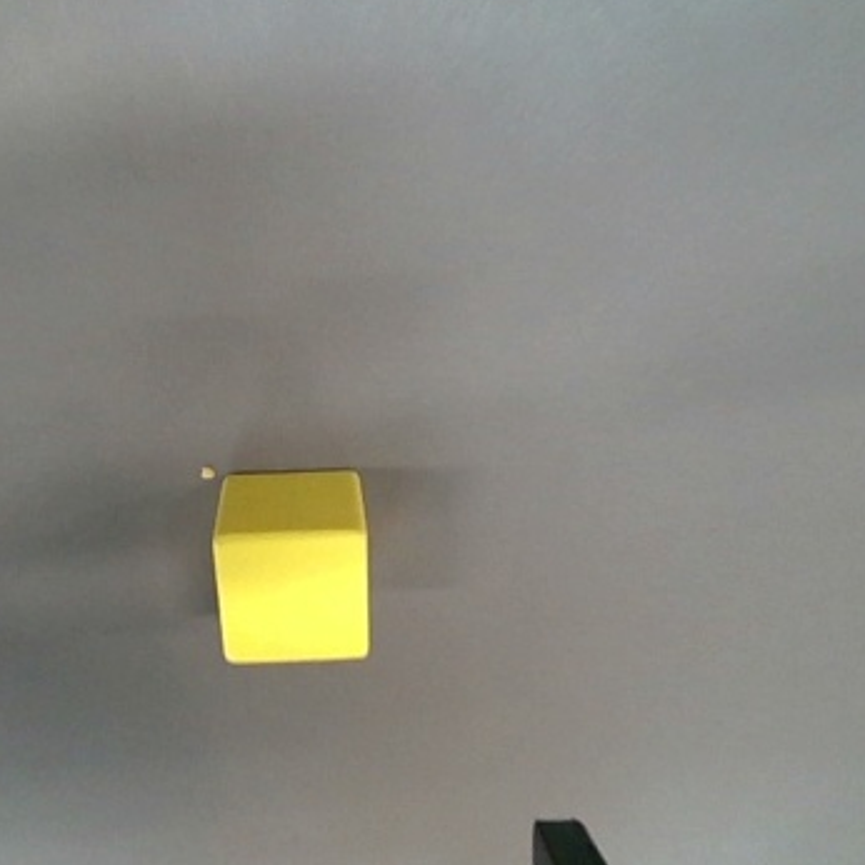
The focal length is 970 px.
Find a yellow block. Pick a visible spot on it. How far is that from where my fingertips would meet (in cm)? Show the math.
Where the fingertips would meet: pixel (250, 841), depth ≈ 16.4 cm
Yellow block: pixel (291, 566), depth ≈ 31.0 cm
Ahead = object depth − fingertip depth = 31.0 − 16.4 = 14.6 cm
Right of the fingertips ≈ 0.4 cm
Down from the fingertips ≈ -3.5 cm
Straight-line distance = √(ahead² + right² + down²) = √(14.6² + 0.4² + (-3.5)²) = 15.0 cm
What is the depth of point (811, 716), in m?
0.386
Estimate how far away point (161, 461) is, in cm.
35.0
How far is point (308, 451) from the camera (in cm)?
34.6
